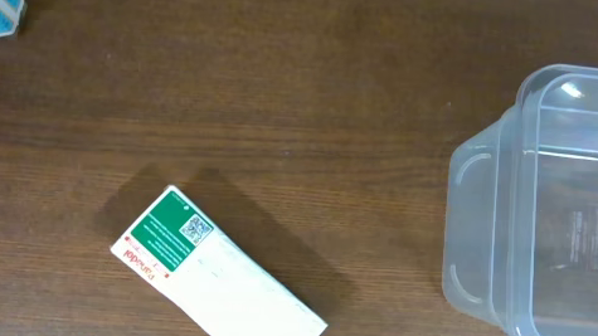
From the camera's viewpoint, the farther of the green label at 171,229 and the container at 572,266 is the container.
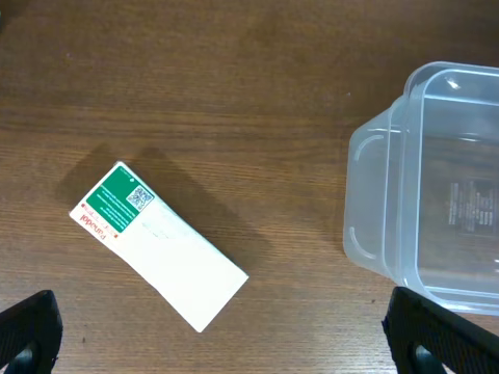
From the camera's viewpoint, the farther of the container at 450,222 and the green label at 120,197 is the container.
